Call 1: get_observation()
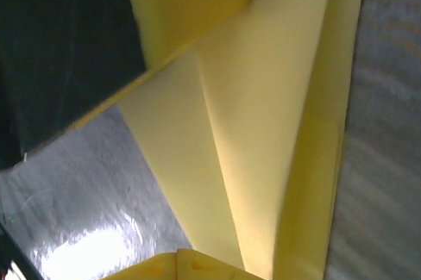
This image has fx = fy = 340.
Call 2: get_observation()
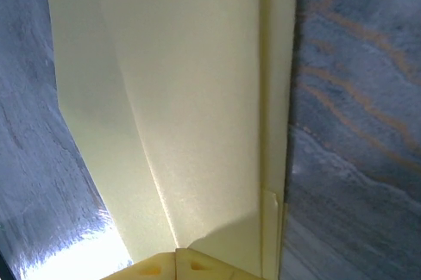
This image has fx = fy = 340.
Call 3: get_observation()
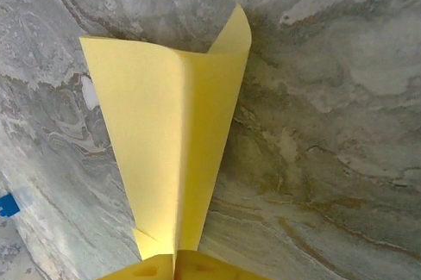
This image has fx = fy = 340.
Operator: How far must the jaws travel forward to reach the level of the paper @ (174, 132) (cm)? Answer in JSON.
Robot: {"answer_cm": 4}
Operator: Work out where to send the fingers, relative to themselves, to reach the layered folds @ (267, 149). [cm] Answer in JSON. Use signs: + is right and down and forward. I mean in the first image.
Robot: {"right_cm": 3, "down_cm": -3, "forward_cm": 2}
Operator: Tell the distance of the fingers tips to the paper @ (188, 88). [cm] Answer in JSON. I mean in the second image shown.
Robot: {"answer_cm": 5}
